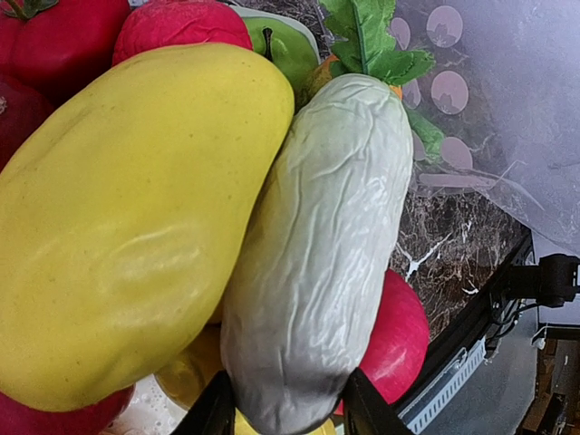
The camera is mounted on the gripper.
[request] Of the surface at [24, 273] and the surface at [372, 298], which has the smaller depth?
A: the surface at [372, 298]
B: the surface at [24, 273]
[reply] B
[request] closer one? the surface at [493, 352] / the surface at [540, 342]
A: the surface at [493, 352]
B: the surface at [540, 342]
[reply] A
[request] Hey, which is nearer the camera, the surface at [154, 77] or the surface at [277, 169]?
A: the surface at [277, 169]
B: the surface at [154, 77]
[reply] B
